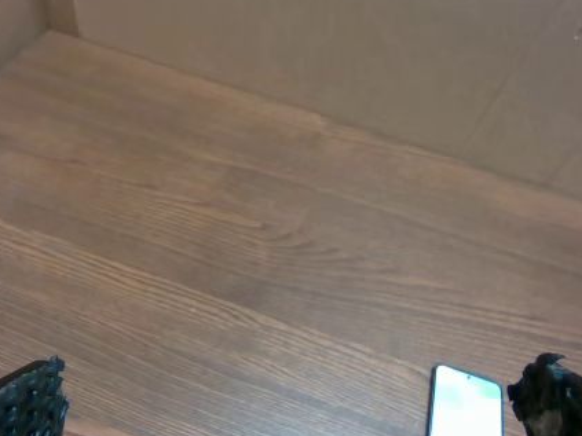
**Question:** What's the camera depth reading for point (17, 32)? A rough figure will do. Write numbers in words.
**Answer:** six hundred ninety-eight millimetres

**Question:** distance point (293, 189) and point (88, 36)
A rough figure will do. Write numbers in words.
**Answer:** four hundred fifty-eight millimetres

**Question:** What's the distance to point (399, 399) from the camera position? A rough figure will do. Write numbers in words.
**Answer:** four hundred sixty-four millimetres

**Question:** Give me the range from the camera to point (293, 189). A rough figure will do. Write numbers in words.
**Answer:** six hundred twenty-three millimetres

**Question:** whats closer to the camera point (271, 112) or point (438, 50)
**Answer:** point (438, 50)

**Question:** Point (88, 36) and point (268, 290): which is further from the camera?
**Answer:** point (88, 36)

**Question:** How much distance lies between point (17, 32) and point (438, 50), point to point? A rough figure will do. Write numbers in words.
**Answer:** six hundred forty-four millimetres

